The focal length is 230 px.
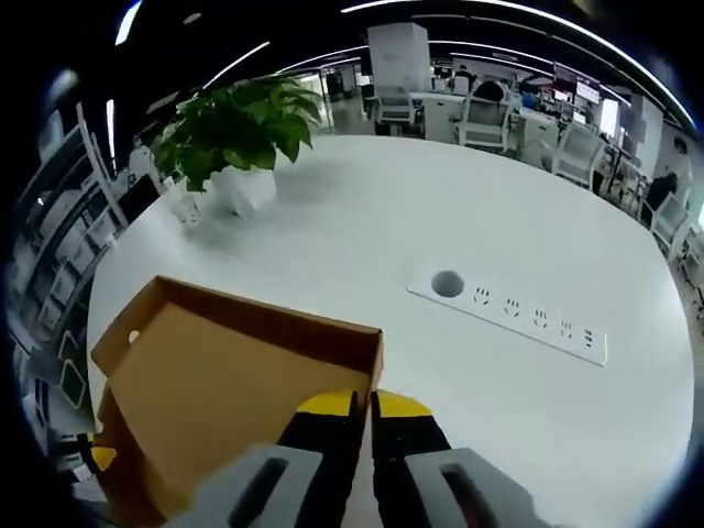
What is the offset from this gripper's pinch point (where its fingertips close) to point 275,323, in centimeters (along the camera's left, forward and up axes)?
(7.4, 2.7, 2.7)

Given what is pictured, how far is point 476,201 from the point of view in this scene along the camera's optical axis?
38.9 centimetres

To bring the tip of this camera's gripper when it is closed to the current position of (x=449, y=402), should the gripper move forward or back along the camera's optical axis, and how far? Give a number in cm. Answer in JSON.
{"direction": "forward", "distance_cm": 5.8}

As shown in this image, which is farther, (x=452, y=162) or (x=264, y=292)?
(x=452, y=162)

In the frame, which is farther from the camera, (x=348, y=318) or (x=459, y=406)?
(x=348, y=318)

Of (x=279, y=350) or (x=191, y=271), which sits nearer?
(x=279, y=350)

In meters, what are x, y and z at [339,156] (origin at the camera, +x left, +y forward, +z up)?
(0.074, 0.623, 0.381)

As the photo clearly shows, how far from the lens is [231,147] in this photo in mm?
305

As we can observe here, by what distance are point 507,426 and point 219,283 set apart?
16.93 inches

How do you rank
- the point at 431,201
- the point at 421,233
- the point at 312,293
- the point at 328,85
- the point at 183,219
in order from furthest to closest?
the point at 328,85, the point at 183,219, the point at 431,201, the point at 421,233, the point at 312,293

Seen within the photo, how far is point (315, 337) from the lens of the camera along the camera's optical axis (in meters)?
0.145

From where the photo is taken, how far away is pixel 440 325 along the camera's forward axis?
9.45 inches

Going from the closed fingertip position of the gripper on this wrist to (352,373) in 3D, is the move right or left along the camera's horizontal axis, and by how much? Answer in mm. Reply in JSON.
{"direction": "left", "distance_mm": 19}

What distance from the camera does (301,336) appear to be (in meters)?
0.150

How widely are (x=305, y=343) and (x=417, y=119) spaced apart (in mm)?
3161

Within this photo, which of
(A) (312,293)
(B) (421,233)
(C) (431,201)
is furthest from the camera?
(C) (431,201)

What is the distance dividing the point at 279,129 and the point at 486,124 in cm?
210.8

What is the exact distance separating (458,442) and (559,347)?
16.3 centimetres

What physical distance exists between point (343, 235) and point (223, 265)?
219 millimetres

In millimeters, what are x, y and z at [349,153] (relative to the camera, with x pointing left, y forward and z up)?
(45, 637, 402)

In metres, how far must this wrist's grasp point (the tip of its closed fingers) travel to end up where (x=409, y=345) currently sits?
0.109

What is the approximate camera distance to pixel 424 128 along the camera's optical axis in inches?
92.76

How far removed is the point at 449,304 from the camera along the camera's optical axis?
25.6 centimetres

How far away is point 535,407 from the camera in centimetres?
16.0

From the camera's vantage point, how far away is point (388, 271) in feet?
0.983

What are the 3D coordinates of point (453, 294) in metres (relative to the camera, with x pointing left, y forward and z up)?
(-0.107, 0.263, -0.013)

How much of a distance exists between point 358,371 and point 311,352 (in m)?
0.035
